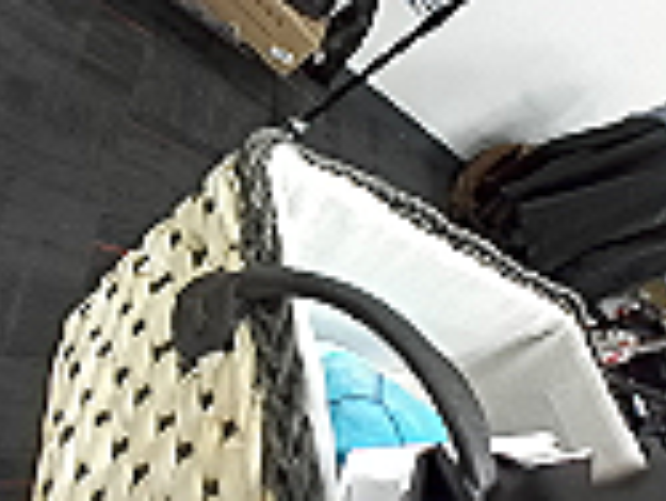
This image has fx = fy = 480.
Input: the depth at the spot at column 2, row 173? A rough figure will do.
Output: 0.9m
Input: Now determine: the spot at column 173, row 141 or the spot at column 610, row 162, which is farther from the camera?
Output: The spot at column 610, row 162
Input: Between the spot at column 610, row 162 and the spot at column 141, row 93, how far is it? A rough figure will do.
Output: 1.4m
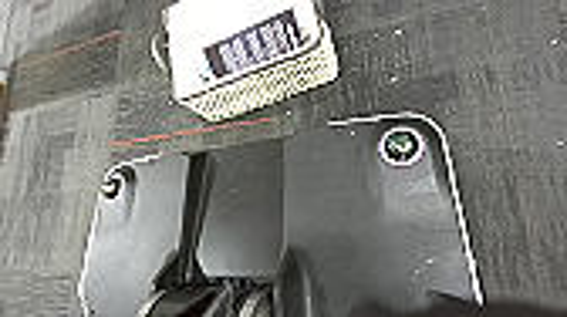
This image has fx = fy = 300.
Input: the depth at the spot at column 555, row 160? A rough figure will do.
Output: 0.6m
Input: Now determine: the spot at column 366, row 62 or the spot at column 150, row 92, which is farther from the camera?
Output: The spot at column 150, row 92
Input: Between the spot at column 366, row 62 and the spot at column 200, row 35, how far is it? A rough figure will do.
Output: 0.5m
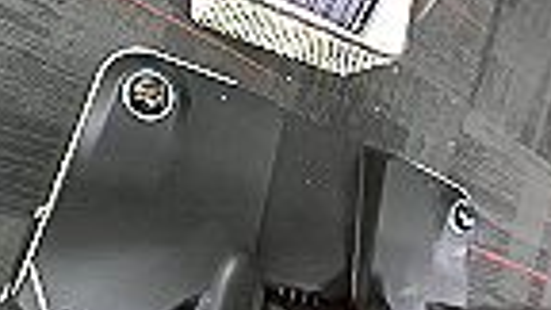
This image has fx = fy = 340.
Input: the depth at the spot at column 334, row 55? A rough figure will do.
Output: 0.7m
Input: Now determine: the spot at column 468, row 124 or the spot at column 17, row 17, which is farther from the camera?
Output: The spot at column 468, row 124
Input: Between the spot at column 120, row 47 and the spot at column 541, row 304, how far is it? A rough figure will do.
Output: 1.6m
